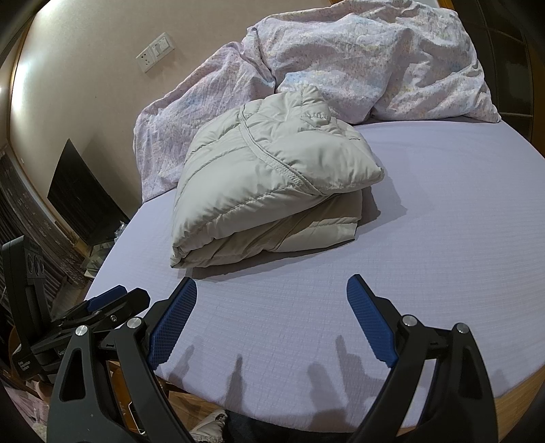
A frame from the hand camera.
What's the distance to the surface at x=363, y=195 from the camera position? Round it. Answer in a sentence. It's roughly 27 cm from the lens.
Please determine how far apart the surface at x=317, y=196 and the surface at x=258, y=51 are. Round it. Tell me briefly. About 46 cm.
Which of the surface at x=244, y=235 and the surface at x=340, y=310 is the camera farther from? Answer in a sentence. It would be the surface at x=244, y=235.
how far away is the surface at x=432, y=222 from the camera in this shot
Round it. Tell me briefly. Around 19 cm.
